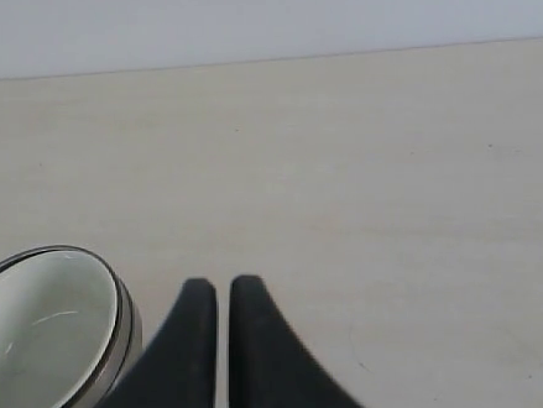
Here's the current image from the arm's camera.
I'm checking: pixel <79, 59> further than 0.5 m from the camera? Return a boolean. true
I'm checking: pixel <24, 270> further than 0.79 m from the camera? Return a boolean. false
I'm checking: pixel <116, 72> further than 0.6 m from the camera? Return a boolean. true
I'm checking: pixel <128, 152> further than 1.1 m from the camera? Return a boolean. false
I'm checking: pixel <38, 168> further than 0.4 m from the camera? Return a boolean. true
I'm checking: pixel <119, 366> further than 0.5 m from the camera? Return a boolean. false
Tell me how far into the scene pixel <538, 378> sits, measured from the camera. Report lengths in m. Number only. 0.383
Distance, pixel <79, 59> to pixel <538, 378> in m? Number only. 0.581
